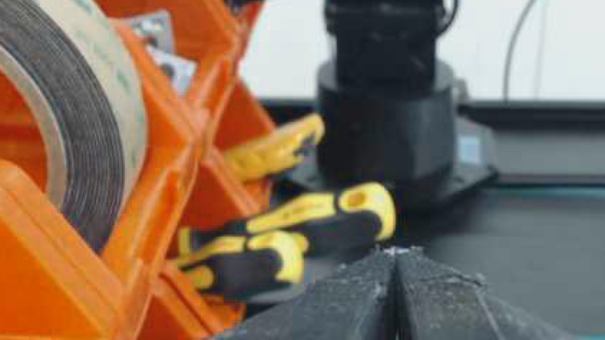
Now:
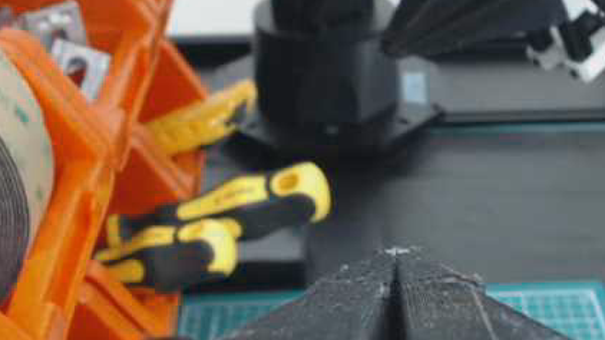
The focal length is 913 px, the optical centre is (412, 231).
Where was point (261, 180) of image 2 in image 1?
[330, 197]
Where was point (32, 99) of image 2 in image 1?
[133, 71]
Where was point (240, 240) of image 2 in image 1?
[306, 254]
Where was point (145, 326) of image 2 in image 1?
[211, 327]
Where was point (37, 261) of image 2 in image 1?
[127, 226]
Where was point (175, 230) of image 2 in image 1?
[245, 239]
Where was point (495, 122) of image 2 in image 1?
[549, 185]
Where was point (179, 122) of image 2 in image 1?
[249, 151]
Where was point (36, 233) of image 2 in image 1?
[126, 200]
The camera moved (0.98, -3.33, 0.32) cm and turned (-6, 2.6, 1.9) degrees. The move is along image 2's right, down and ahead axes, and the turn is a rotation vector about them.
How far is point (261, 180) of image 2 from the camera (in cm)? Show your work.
Match in image 1: (330, 197)
Lens distortion: small
Corrected for the turn = (330, 197) rotated by (6, -2.6, -1.9) degrees = (284, 104)
Parallax in y = 104 − 180 = -76 px
Pixels from centre = 104 − 231 = -127 px
Depth = (focal length × move down − pixels from centre × move ahead) ÷ parallax = (913 × (-3.33) − (-127) × 0.32) ÷ (-76) = (-3040.29 − (-40.64)) ÷ (-76) = -2999.65 ÷ (-76) = 39.5 cm
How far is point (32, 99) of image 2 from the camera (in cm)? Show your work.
Match in image 1: (133, 71)
Lens distortion: small
Corrected for the turn = (133, 71) rotated by (6, -2.6, -1.9) degrees = (73, -23)
Parallax in y = -23 − 99 = -122 px
Pixels from centre = -23 − 231 = -254 px
Depth = (focal length × move down − pixels from centre × move ahead) ÷ parallax = (913 × (-3.33) − (-254) × 0.32) ÷ (-122) = (-3040.29 − (-81.28)) ÷ (-122) = -2959.01 ÷ (-122) = 24.3 cm
